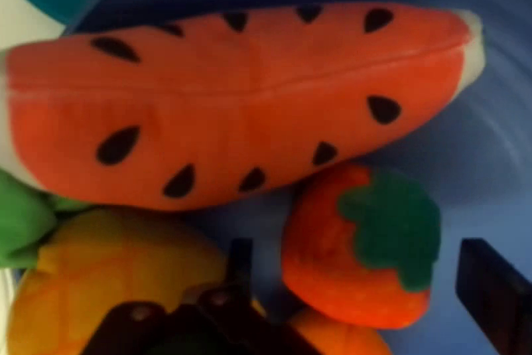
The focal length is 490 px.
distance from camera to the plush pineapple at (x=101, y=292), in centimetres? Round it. 14 centimetres, roughly.
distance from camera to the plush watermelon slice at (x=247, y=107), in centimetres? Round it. 13 centimetres, roughly.
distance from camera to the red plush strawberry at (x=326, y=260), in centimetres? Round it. 16 centimetres, roughly.
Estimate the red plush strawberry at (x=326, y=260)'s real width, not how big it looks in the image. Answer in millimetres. About 53 millimetres across.
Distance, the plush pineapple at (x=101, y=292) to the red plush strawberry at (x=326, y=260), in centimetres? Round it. They're about 7 centimetres apart.
